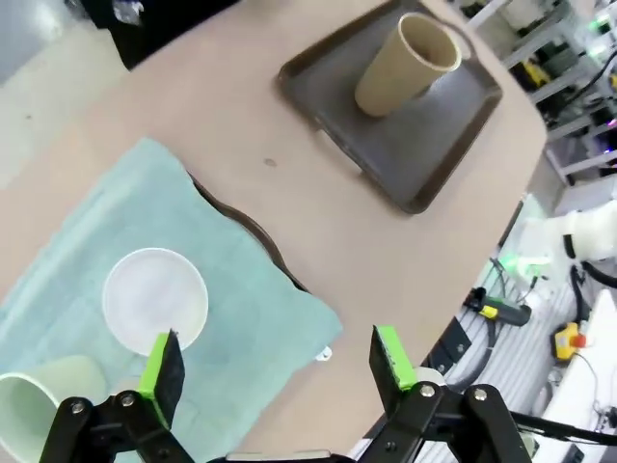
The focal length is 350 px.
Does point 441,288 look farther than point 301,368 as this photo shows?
Yes

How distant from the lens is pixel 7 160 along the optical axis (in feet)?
3.326

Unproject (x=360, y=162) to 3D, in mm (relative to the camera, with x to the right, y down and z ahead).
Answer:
(82, -106, 472)

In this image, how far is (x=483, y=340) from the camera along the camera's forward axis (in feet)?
2.259

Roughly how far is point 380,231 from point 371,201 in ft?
0.145

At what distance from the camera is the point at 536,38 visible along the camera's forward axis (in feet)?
4.690

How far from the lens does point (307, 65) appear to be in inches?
18.88

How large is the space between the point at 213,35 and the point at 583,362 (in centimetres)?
117.3

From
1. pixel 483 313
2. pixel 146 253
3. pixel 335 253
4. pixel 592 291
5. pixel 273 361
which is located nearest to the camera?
pixel 146 253

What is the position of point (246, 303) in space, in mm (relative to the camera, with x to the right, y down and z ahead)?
(-66, 77, 414)

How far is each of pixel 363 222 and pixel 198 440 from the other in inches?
14.21

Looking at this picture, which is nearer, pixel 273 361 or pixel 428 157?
pixel 273 361

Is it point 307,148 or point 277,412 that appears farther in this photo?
point 307,148

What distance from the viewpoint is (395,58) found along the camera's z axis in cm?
36.5

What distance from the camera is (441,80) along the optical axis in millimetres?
560

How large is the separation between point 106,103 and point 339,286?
15.97 inches

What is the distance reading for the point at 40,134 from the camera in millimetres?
1070

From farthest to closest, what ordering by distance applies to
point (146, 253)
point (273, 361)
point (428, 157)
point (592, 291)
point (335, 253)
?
point (592, 291)
point (428, 157)
point (335, 253)
point (273, 361)
point (146, 253)

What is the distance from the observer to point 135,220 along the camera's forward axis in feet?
1.255

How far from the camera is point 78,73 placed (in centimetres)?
113.3

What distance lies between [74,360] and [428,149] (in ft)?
1.895

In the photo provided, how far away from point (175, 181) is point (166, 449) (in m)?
0.358

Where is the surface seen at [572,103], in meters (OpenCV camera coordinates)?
(1.701, -0.849, 1.604)
